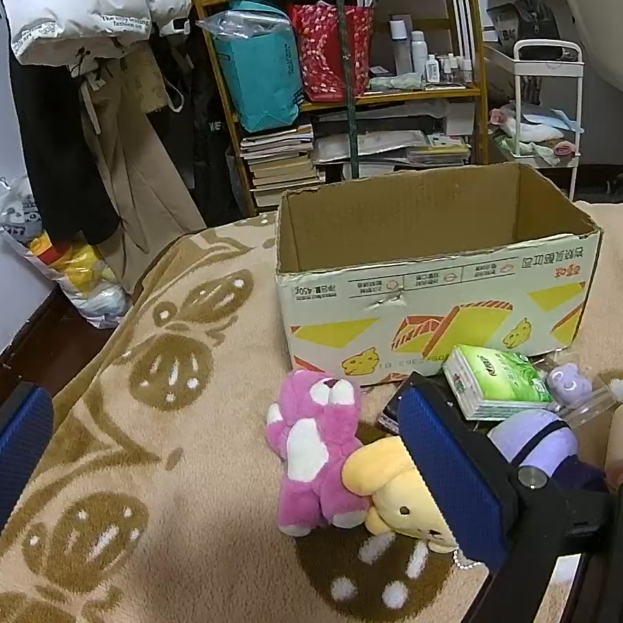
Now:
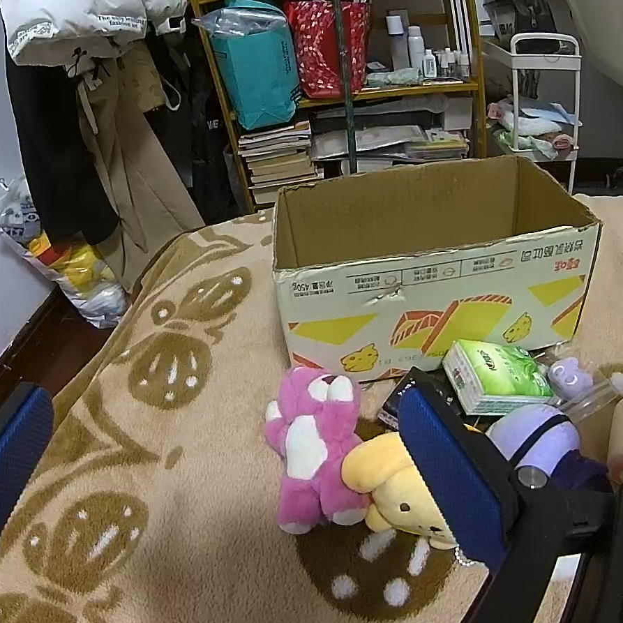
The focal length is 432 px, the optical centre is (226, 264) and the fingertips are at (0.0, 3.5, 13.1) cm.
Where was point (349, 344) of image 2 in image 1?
[350, 348]
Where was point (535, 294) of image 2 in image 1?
[535, 300]
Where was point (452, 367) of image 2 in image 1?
[452, 372]
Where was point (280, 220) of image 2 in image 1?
[283, 224]
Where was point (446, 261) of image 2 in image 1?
[447, 266]
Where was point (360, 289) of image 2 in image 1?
[362, 294]
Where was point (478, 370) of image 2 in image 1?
[478, 375]
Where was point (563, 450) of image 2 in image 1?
[562, 455]
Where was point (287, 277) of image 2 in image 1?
[290, 280]
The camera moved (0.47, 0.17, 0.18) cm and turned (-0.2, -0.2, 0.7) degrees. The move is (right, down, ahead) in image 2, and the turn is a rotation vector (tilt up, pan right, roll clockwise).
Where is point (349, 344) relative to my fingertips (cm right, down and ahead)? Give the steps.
Same point in image 1: (350, 348)
Lens distortion: small
With the camera's turn undone = (350, 348) rotated by (0.2, 0.2, -0.7) degrees = (353, 345)
Disparity in x = 353 - 349 = 4 px, too small to triangulate
Depth ≈ 29.2 cm
Right of the camera ≈ 8.7 cm
Down from the camera ≈ 5.6 cm
From the fingertips = (right, down, depth) - fingertips = (8.7, 5.6, 29.2) - (0.0, 3.5, 13.1) = (8.7, 2.1, 16.1) cm
Is that point where the fingertips would close? no
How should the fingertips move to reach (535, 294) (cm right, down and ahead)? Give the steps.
Same point in image 1: (535, 300)
Lens distortion: too large to triangulate
Depth ≈ 25.1 cm
Right of the camera ≈ 22.2 cm
Down from the camera ≈ 2.1 cm
From the fingertips = (right, down, depth) - fingertips = (22.2, 2.1, 25.1) - (0.0, 3.5, 13.1) = (22.2, -1.4, 12.0) cm
Is that point where the fingertips would close? no
